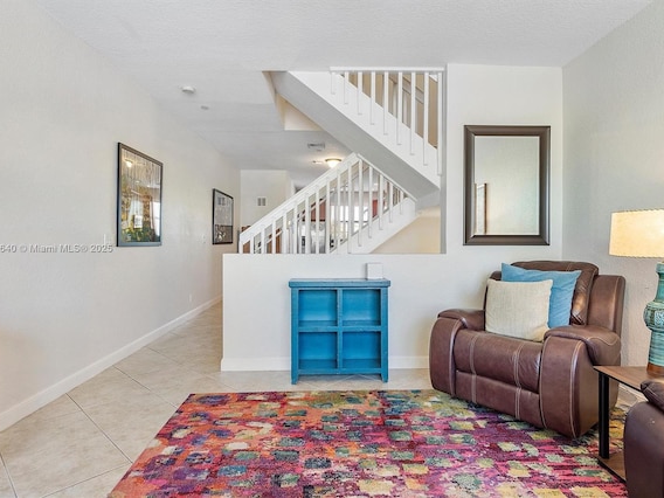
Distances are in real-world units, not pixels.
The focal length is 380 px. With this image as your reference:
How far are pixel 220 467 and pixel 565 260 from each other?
3.04m

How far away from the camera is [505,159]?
325 cm

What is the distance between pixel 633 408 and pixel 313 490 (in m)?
1.31

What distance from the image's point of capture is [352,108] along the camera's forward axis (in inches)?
138

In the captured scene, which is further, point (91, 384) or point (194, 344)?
point (194, 344)

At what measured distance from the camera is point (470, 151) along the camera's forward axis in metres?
3.24

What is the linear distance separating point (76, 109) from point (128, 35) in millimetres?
657

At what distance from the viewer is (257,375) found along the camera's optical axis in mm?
3113

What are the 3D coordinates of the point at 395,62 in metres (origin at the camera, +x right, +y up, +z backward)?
(0.55, 1.59, -3.28)

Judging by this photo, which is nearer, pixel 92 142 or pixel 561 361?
pixel 561 361

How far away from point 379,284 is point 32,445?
228cm

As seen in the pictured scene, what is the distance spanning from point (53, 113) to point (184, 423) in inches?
86.8

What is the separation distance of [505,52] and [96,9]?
2.92 metres

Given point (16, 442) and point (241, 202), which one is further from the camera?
point (241, 202)

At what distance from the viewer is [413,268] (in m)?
3.30

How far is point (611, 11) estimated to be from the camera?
2.45 m

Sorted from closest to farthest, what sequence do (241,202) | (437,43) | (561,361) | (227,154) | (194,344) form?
(561,361) < (437,43) < (194,344) < (227,154) < (241,202)

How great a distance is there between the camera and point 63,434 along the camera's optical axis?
216 cm

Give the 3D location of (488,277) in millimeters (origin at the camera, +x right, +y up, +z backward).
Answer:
(1340, -247, -3278)

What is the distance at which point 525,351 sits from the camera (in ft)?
6.90

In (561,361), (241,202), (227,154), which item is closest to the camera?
(561,361)

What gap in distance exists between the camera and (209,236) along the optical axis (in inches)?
240

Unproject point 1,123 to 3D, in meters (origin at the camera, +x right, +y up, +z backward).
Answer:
(-1.87, 0.71, -2.20)
